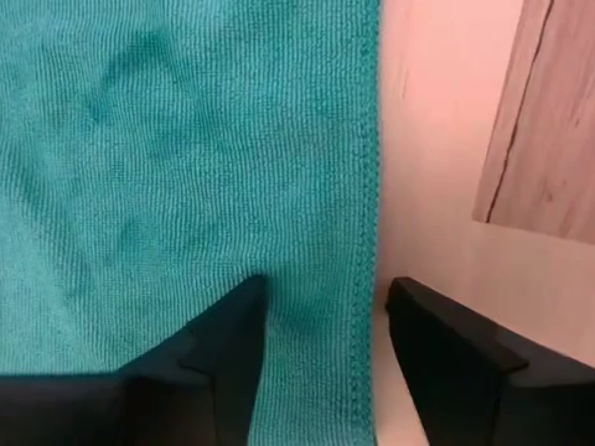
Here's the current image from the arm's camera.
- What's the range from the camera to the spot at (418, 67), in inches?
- Approximately 3.6 in.
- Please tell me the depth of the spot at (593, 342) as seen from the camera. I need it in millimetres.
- Its depth is about 92 mm.
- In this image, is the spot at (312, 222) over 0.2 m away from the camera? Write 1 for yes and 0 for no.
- 0
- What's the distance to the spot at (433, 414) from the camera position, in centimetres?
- Approximately 8.1 cm.
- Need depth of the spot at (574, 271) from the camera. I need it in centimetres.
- Approximately 9.1 cm.
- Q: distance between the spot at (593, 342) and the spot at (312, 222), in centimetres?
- My estimate is 7.1 cm.
